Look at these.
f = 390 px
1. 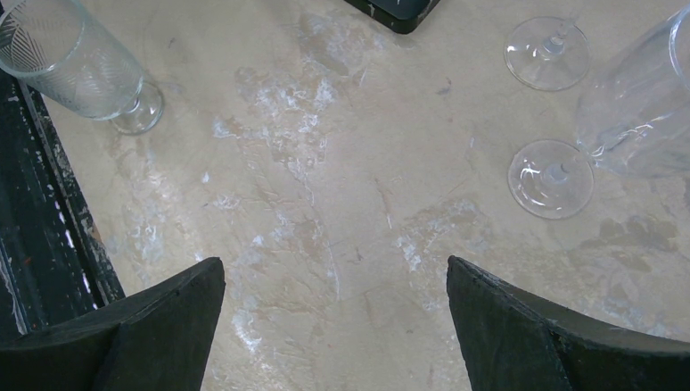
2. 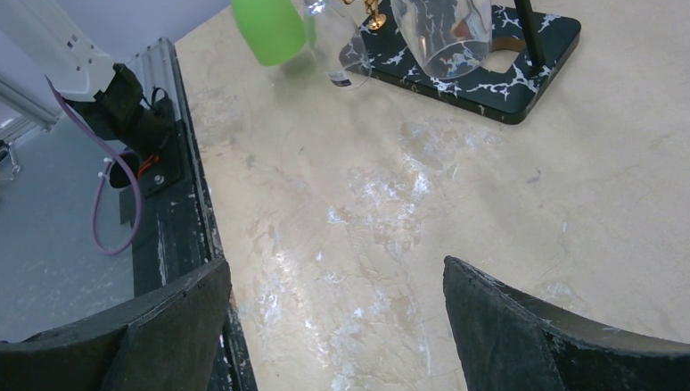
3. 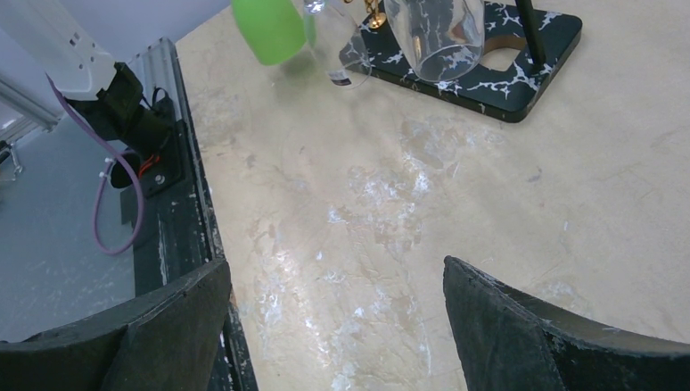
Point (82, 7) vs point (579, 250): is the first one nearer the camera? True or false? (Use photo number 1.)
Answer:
true
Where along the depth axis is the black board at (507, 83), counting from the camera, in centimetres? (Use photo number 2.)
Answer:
41.2
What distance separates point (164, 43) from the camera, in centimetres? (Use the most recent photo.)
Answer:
77.4
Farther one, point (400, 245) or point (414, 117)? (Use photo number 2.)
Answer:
point (414, 117)
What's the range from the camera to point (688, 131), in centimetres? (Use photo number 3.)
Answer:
34.0
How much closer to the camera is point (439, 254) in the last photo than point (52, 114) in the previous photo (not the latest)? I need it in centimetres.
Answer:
42.9
